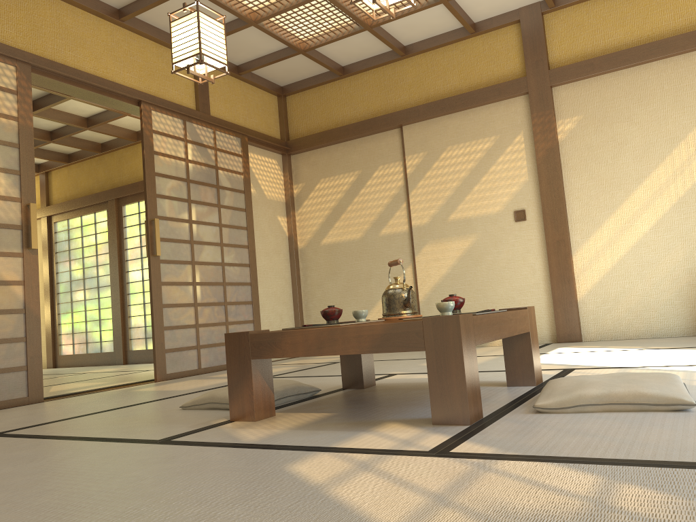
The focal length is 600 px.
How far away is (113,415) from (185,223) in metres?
2.53

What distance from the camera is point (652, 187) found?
192 inches

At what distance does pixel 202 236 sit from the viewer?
17.5ft

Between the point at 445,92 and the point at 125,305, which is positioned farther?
the point at 125,305

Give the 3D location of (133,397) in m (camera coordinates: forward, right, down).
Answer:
(3.66, -1.30, 0.83)

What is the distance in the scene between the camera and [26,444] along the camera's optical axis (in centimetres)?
226

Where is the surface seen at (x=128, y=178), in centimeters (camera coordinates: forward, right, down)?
(809, -295, -111)

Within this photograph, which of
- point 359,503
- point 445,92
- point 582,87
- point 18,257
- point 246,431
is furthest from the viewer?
point 445,92

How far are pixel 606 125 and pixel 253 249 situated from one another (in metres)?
3.37

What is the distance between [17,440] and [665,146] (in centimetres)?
485

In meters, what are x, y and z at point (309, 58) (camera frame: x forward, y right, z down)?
(5.87, -0.37, -1.97)

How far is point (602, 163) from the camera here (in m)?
5.07

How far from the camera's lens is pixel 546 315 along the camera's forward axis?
5265 millimetres

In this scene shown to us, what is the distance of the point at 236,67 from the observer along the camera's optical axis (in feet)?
19.9

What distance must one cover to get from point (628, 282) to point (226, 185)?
143 inches

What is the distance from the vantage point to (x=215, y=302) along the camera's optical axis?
5372 millimetres

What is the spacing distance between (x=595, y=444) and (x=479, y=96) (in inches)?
179

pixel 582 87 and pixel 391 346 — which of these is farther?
pixel 582 87

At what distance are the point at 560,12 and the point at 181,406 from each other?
181 inches

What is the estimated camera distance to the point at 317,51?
5.92m

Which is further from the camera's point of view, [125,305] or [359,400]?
[125,305]

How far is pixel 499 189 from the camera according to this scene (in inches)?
217

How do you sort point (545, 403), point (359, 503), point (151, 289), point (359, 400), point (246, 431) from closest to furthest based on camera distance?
point (359, 503) < point (545, 403) < point (246, 431) < point (359, 400) < point (151, 289)
